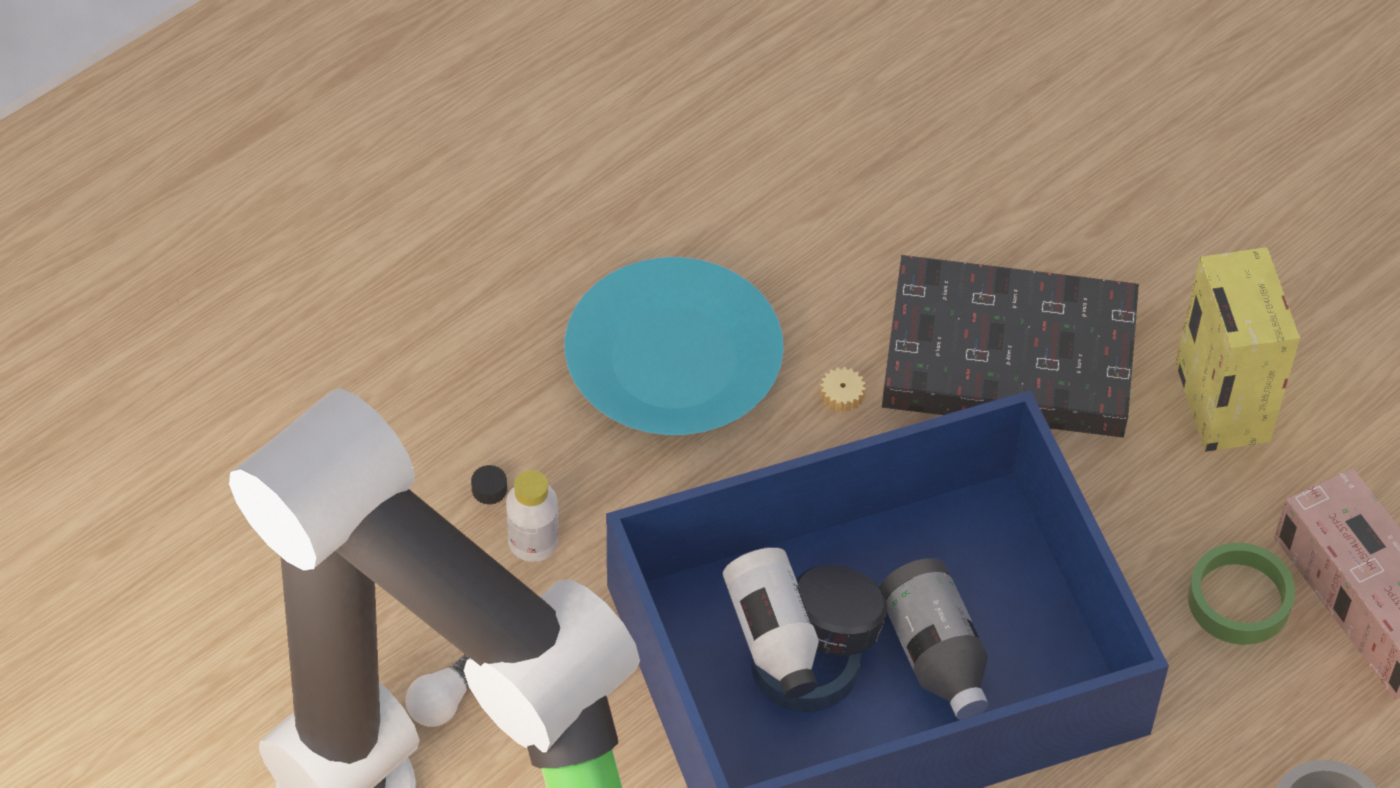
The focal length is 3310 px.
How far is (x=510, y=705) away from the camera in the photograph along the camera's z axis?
8.158 ft

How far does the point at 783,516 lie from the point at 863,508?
0.272 feet

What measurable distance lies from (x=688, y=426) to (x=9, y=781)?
27.06 inches

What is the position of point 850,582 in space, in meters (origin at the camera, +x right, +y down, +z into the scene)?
(0.132, 0.166, 2.910)

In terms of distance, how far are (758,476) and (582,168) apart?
48.3 centimetres

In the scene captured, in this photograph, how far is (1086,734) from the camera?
9.346 feet

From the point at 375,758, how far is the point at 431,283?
0.595 m

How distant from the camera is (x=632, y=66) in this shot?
10.894 feet

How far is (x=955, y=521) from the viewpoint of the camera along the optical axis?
9.889 ft

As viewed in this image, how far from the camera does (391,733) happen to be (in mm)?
2733

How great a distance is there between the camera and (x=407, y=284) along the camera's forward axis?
3160 mm

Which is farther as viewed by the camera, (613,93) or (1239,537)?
(613,93)

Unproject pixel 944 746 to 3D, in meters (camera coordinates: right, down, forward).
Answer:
(0.205, 0.295, 2.771)

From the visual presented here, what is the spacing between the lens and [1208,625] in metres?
2.946

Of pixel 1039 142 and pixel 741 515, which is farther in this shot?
pixel 1039 142

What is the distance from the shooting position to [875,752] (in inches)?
108.04

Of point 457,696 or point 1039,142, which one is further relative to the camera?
point 1039,142
